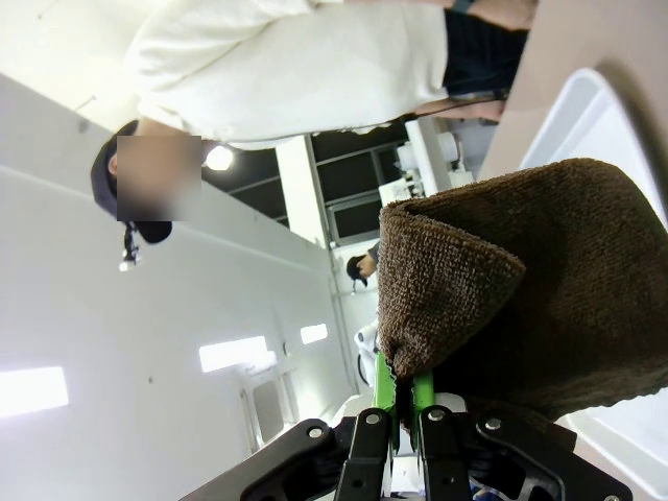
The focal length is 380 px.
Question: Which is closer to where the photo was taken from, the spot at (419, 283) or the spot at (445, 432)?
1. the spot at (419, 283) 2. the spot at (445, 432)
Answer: 2

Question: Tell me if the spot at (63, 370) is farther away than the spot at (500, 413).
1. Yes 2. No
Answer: 1

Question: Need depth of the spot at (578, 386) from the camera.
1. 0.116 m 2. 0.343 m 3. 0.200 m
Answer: 1

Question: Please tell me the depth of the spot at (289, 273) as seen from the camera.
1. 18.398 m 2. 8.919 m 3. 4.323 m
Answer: 3

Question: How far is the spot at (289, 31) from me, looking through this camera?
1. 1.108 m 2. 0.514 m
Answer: 2

